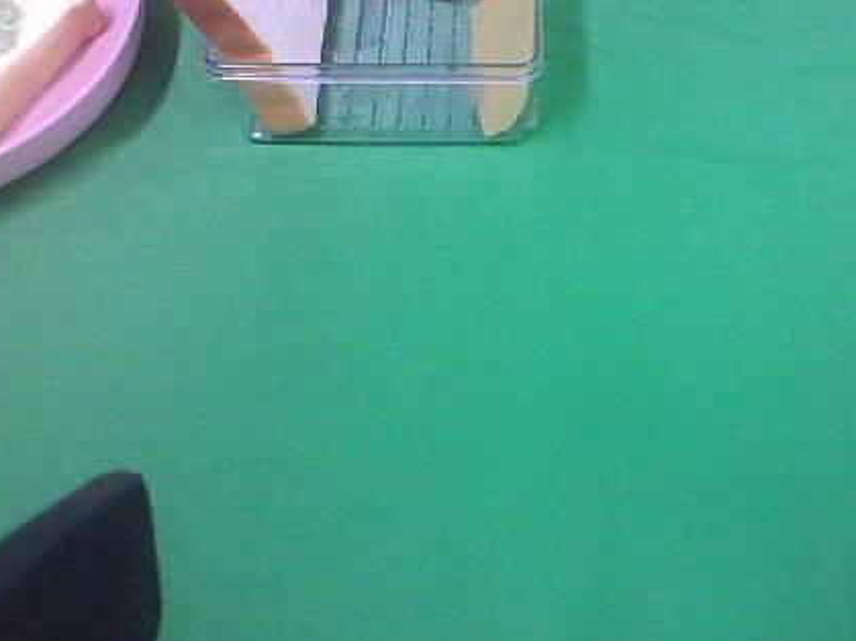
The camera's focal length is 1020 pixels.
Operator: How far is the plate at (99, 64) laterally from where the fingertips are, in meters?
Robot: Looks like 0.178 m to the left.
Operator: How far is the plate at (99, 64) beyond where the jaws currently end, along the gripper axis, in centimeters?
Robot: The plate at (99, 64) is 34.4 cm ahead.
